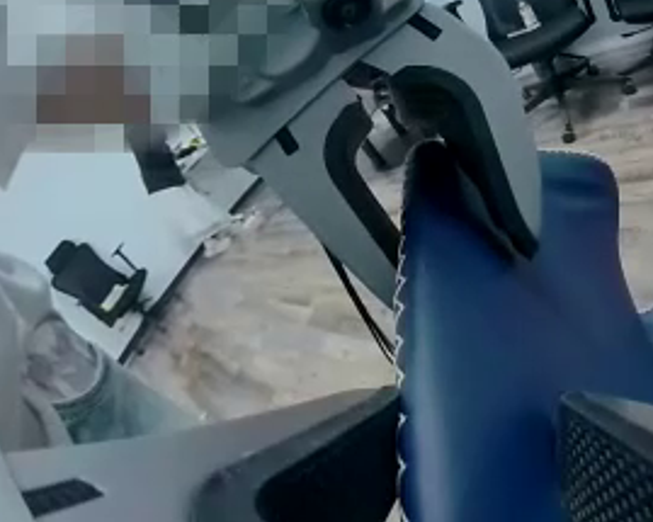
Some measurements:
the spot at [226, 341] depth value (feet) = 7.8
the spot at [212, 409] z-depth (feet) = 6.6
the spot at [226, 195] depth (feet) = 13.3
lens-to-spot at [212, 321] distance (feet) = 9.0
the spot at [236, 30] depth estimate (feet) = 0.4
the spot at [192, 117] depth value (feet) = 0.4
